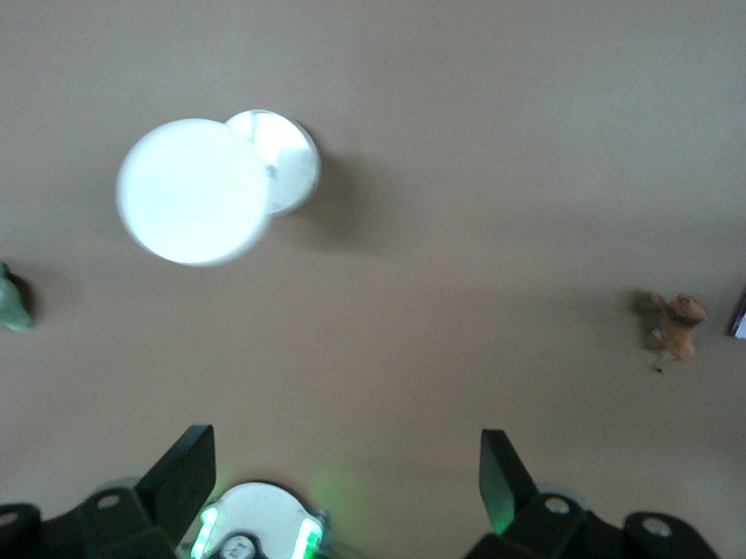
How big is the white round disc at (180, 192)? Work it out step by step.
Real span ≈ 11.7 cm
Endpoints: (118, 192), (267, 192)
Apparent span = 267 - 118 = 149 px
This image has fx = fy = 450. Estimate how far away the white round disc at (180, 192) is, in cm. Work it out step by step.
Depth = focal length * real span / apparent span = 450 * 11.7 / 149 = 35.3 cm
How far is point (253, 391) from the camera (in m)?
0.646
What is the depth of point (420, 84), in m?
0.517
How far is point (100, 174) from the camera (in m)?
0.571
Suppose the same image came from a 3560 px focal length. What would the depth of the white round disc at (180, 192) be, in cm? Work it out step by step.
Depth = focal length * real span / apparent span = 3560 * 11.7 / 149 = 279.5 cm
